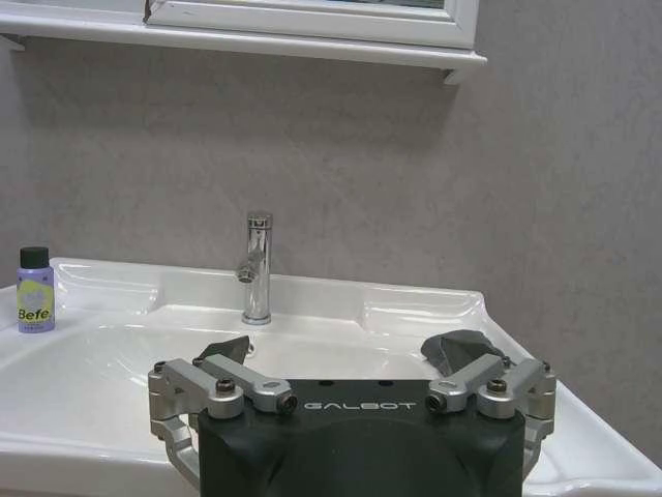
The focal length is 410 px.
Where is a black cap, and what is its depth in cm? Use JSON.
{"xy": [33, 256], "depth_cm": 57.1}
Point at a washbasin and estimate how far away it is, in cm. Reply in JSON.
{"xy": [74, 430], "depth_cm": 51.7}
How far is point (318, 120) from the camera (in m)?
0.713
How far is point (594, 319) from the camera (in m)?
0.765
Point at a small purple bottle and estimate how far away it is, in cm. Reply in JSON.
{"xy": [35, 295], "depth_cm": 57.5}
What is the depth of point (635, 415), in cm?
79.4
